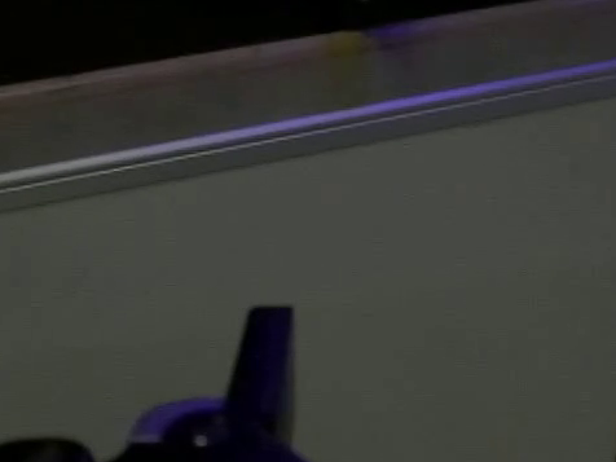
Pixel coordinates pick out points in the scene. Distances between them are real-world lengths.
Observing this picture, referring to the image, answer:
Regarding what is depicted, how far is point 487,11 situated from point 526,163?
0.285 ft

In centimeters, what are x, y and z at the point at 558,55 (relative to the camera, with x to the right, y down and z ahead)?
(13.9, -9.8, 51.8)

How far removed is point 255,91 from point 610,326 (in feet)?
0.813

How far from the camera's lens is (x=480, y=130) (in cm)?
51.9

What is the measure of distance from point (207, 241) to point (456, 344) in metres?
0.155

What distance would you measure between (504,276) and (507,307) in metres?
0.019

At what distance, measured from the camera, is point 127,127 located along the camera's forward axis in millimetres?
518

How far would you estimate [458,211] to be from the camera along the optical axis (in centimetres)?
53.0

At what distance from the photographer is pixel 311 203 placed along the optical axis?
1.728ft

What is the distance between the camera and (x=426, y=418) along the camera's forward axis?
560 millimetres

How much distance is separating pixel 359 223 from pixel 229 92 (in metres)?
0.100

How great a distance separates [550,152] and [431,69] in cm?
8.1

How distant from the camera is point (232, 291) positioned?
1.762 ft

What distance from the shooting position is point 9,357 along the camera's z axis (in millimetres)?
541

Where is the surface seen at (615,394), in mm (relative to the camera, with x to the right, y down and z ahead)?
(186, 99, 561)

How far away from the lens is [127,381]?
54.7 cm

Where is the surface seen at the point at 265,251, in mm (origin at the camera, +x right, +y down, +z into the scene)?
(-23, 12, 532)

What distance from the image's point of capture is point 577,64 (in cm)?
51.9
